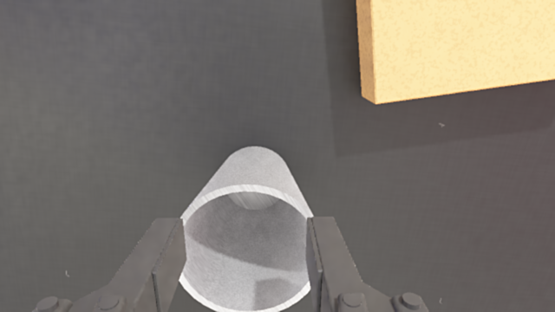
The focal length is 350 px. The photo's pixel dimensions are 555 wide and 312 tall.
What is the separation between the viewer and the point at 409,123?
0.23 metres

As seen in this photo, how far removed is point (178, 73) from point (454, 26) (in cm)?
15.7

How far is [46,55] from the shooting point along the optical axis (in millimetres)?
208

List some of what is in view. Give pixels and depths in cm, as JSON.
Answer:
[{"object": "cup", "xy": [247, 237], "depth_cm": 21.3}]

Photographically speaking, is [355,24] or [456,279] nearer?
[355,24]

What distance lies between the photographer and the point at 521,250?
26.0 cm

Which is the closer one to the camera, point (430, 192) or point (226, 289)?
point (226, 289)

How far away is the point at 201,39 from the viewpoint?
0.680 feet

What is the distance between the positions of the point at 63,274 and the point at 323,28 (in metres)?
0.25

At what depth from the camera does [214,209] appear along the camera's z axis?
0.21 meters

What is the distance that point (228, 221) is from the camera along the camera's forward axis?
0.22 m

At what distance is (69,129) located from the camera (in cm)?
22.3

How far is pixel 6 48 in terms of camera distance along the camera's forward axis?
8.12 inches

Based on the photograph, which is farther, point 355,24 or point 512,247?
point 512,247

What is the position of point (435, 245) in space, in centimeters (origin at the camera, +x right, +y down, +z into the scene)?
(11.7, 6.6, 25.7)

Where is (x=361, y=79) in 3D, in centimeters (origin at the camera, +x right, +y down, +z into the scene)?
(5.2, -4.8, 21.6)

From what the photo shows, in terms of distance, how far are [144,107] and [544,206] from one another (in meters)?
0.28

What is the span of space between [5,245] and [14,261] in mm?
13
